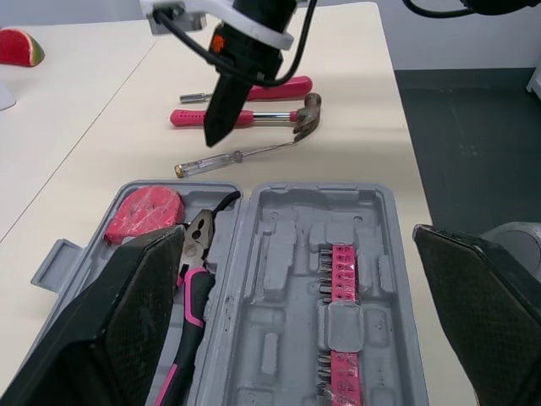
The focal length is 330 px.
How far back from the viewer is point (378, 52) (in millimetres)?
470

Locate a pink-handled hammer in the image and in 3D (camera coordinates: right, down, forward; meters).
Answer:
(254, 116), at (-0.021, -0.099, 0.382)

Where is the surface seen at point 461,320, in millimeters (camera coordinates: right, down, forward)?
(44, 28, 77)

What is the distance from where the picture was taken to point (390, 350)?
207mm

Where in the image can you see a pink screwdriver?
(273, 91)

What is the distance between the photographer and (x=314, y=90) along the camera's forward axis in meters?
0.419

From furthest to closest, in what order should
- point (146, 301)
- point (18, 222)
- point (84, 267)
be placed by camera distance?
point (18, 222) > point (84, 267) > point (146, 301)

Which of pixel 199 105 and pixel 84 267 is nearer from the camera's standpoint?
pixel 84 267

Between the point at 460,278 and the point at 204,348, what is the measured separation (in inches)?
6.78

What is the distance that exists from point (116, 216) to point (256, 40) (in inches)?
7.26

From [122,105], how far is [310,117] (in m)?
0.261

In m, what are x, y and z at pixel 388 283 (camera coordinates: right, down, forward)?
(0.078, 0.055, 0.226)

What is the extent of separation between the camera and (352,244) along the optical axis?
24.7 cm

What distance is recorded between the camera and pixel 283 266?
24.2cm

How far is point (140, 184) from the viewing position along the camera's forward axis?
12.16 inches

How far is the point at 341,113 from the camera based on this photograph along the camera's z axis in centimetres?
38.2

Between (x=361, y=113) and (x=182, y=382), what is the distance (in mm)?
318

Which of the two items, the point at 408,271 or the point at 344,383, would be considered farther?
the point at 408,271

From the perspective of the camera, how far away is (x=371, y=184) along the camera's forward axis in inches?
10.90
